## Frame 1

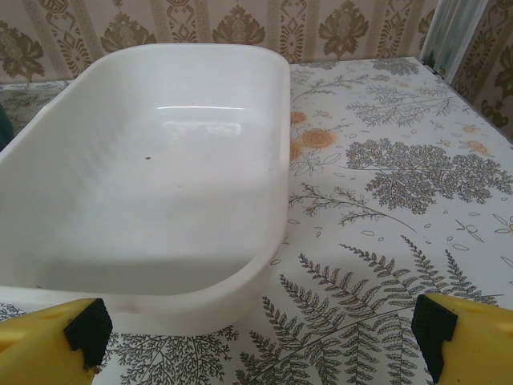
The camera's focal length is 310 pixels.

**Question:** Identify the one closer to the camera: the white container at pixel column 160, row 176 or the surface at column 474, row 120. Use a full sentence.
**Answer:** Of the white container at pixel column 160, row 176 and the surface at column 474, row 120, nearest the camera position is the white container at pixel column 160, row 176.

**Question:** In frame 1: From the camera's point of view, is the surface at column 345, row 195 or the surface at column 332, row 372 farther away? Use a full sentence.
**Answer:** Checking the surface at column 332, row 372 against the surface at column 345, row 195, the farther from the camera turns out to be the surface at column 345, row 195.

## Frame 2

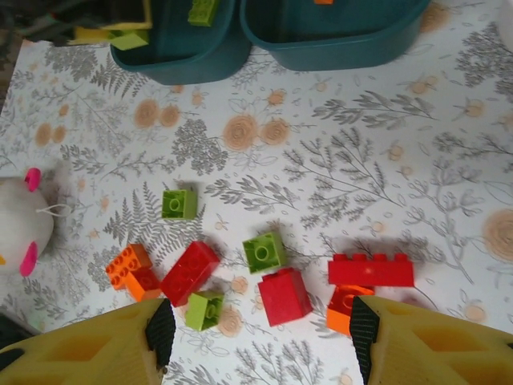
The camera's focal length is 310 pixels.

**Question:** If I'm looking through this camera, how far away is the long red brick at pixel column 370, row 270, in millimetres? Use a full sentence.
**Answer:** From the viewpoint of this photo, the long red brick at pixel column 370, row 270 is 240 millimetres away.

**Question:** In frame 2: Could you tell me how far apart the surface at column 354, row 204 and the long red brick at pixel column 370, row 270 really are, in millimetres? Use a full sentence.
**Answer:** The direct distance between the surface at column 354, row 204 and the long red brick at pixel column 370, row 270 works out to 66 millimetres.

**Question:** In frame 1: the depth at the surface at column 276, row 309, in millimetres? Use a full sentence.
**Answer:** The surface at column 276, row 309 is at a depth of 179 millimetres.

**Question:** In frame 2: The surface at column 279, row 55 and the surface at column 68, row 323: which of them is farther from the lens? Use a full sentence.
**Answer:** Of the surface at column 279, row 55 and the surface at column 68, row 323, the one with the larger depth is the surface at column 68, row 323.

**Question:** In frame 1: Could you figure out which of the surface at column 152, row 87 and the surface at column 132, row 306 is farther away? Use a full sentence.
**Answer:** For the surface at column 152, row 87 versus the surface at column 132, row 306, the deeper object is the surface at column 152, row 87.

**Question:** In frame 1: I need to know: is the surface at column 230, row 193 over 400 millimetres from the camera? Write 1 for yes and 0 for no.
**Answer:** 0

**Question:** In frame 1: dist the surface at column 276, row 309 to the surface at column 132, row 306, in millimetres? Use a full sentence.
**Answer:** The 3D distance between the surface at column 276, row 309 and the surface at column 132, row 306 comes to 90 millimetres.

